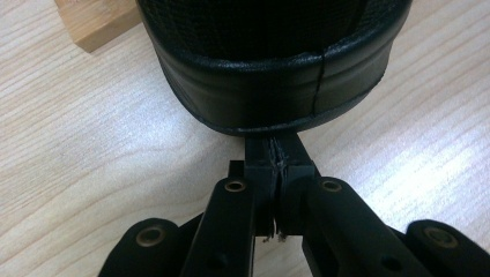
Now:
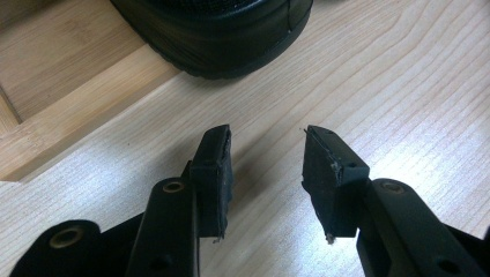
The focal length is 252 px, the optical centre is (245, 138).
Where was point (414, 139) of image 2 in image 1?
out of view
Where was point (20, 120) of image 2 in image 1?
out of view
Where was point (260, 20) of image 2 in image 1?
moved
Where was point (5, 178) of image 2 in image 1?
[80, 42]
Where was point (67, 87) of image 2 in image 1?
out of view
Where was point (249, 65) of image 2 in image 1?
moved
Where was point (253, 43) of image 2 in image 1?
moved
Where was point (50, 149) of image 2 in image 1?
[124, 16]
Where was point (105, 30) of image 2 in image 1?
out of view
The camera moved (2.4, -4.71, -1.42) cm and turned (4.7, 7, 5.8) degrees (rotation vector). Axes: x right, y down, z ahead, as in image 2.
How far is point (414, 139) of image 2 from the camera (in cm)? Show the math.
In image 1: out of view, so can't triangulate
Depth ≈ 14.1 cm
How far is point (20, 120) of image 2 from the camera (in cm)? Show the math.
In image 1: out of view, so can't triangulate
Depth ≈ 13.1 cm
